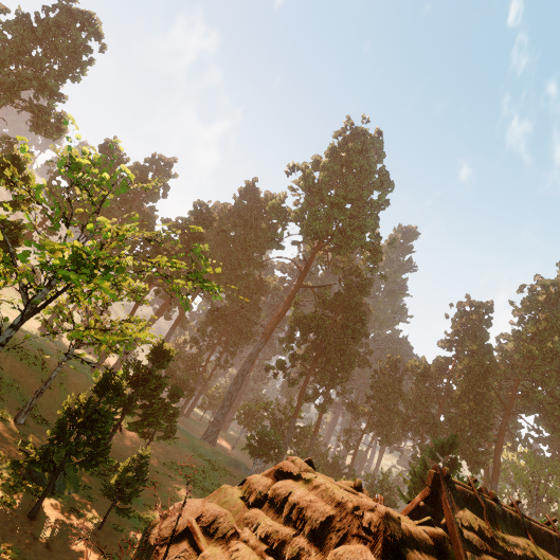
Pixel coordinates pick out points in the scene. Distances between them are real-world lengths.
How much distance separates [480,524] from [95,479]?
20.5m

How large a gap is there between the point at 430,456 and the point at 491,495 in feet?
53.8

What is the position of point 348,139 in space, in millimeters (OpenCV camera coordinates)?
(11620, -23549, 55908)

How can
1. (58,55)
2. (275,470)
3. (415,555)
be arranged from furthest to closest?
(58,55)
(275,470)
(415,555)

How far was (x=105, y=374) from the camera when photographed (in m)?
16.1

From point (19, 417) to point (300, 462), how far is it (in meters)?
23.0

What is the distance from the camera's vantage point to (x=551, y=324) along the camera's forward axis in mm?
48347

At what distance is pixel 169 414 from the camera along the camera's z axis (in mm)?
28828

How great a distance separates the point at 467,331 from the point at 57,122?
206 feet

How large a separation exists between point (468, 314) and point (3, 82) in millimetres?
67400

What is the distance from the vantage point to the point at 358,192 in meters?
49.8

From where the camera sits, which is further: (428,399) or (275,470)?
(428,399)

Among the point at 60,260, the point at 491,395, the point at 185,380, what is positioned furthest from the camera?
the point at 491,395

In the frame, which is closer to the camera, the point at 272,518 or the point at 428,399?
the point at 272,518

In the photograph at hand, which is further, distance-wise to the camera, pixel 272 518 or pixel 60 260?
pixel 60 260

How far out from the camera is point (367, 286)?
4845 centimetres

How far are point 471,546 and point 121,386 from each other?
15.3 m

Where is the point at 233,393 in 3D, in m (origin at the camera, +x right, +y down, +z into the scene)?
(-5.59, 13.85, 41.93)

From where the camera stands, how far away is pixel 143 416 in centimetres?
2316

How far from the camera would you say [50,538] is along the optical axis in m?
13.8

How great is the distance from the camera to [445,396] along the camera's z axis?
5017 cm

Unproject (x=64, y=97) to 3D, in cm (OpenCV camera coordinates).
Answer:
(-2200, -1867, 3563)

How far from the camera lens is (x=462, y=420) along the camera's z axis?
43191 millimetres
